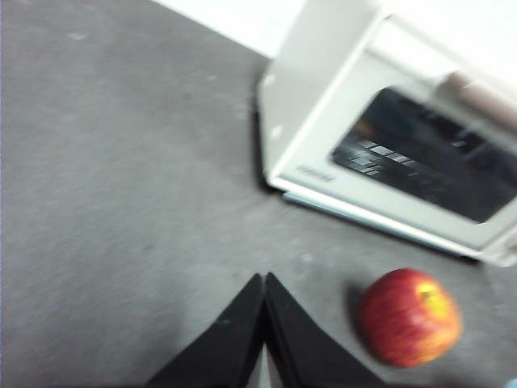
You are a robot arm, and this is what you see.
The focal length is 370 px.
the apple height off gripper centerline, wrist view = Down: 11.8 centimeters
left or right from the jaws to the apple = Right
end effector approach distance the apple = 12.9 centimeters
